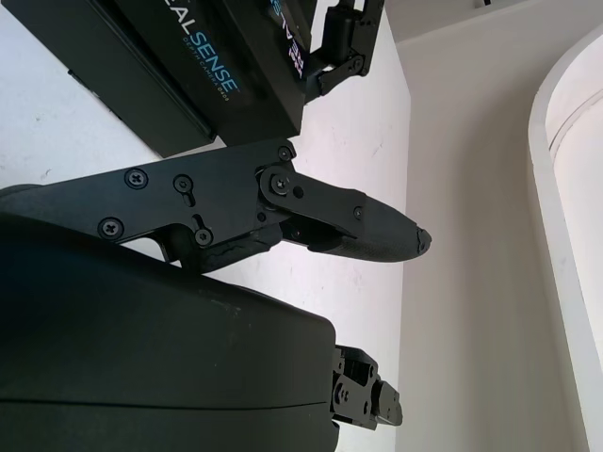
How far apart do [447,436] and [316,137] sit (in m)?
0.447

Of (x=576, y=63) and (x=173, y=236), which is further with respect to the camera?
(x=576, y=63)

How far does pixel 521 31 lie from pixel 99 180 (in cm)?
96.4

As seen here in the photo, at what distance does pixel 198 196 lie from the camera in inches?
2.95

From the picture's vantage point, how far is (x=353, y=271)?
1.490 feet

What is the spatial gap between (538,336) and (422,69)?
2.034ft

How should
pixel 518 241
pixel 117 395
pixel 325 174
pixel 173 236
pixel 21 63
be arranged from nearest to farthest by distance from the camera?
pixel 117 395, pixel 173 236, pixel 21 63, pixel 325 174, pixel 518 241

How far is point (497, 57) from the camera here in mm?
780

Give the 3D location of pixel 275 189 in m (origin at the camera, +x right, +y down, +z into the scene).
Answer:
(-0.008, -0.008, 0.084)

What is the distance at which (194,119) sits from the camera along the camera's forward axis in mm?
185

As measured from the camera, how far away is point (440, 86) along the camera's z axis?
80.8 centimetres

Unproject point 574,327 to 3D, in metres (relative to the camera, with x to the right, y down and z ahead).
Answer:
(0.328, 0.124, 0.454)

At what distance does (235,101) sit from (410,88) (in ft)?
2.484

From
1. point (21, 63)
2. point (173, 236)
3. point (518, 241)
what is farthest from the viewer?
point (518, 241)

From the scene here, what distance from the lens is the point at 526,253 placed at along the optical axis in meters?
0.578

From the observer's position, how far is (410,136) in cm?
78.0

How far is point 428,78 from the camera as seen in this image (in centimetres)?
83.1

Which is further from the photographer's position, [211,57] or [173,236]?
[211,57]

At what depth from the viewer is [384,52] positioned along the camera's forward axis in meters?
0.690

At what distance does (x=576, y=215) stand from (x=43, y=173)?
0.721 meters

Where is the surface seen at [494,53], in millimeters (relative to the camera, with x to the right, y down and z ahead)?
(397, -374, 788)

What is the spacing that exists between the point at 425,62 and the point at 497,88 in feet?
0.615
